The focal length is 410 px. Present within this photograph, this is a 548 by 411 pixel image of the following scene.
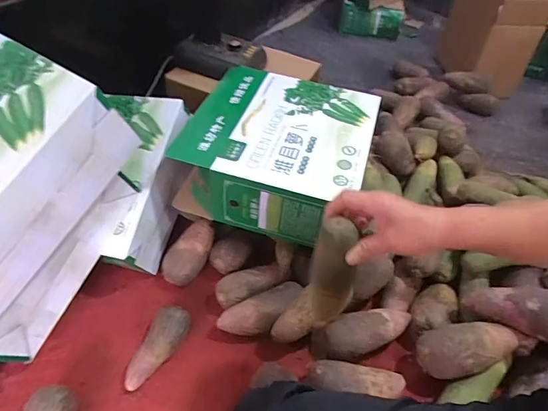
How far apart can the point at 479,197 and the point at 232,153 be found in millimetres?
528

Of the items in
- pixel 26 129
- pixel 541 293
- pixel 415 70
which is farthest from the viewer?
pixel 415 70

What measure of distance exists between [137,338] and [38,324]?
168 millimetres

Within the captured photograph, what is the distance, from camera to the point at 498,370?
0.71 metres

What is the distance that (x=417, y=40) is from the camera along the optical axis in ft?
6.49

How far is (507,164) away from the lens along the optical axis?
1.23 m

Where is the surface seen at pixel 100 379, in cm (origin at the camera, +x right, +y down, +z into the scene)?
(-30.3, 30.3, 70.6)

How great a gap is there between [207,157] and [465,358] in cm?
55.2

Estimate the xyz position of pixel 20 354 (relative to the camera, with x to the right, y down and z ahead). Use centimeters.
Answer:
(-41.4, 24.4, 66.3)

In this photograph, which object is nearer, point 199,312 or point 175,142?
point 175,142

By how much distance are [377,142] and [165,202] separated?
53.5 cm

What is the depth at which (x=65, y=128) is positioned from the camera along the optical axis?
534 millimetres

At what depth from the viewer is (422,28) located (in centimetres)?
197.0

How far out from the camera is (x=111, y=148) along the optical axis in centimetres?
61.6

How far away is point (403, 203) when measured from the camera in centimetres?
43.0

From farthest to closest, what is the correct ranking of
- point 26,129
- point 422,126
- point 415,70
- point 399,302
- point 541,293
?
1. point 415,70
2. point 422,126
3. point 399,302
4. point 541,293
5. point 26,129

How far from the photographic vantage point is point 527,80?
65.46 inches

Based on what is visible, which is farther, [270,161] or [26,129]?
[270,161]

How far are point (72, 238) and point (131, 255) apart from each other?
12.7 centimetres

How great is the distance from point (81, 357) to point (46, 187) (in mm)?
352

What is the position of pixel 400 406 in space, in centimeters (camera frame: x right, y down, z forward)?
(9.9, 15.7, 31.7)

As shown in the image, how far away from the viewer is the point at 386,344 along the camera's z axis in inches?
29.59
